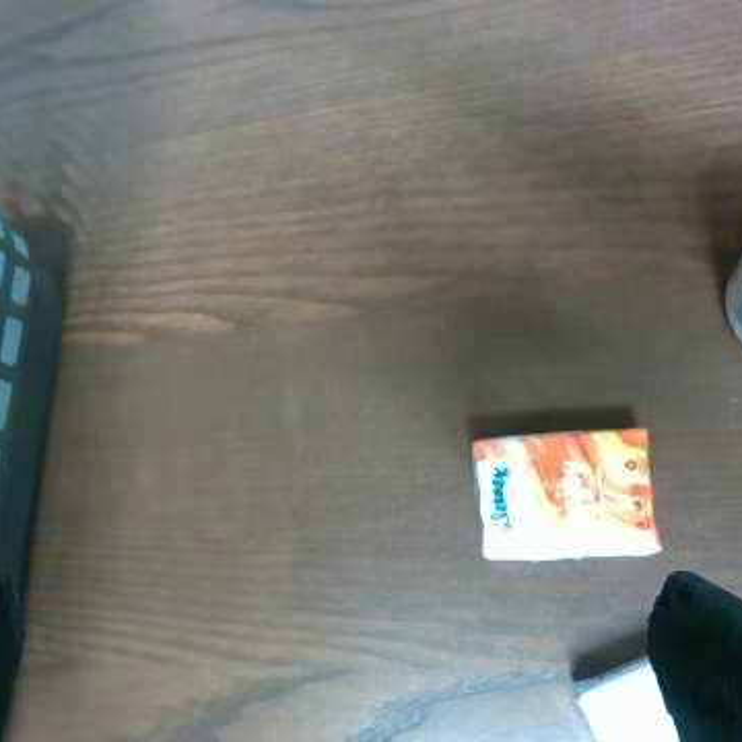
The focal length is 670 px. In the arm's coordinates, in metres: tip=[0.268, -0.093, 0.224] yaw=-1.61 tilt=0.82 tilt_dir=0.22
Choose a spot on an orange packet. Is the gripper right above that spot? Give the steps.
Orange packet: at (565, 497)
Where the gripper would land: (463, 604)
Gap right in the picture ≈ 0.047 m
Gap up in the picture ≈ 0.042 m
Picture right, in the arm's axes = (cos(yaw), sin(yaw)) = (cos(-1.61), sin(-1.61)) = (-0.039, -0.999)
Picture up, in the arm's axes = (-sin(yaw), cos(yaw)) = (0.999, -0.039)
Move = gap right × picture right + gap up × picture up = 0.047 × (-0.039, -0.999) + 0.042 × (0.999, -0.039) = (0.040, -0.049) m
New position = tip + move = (0.268, -0.093) + (0.040, -0.049) = (0.308, -0.142) m
Distance to move = √(0.040² + (-0.049)²) = 0.063 m
Lined up (within 0.02 m)? 0.063 ≥ 0.02, so no
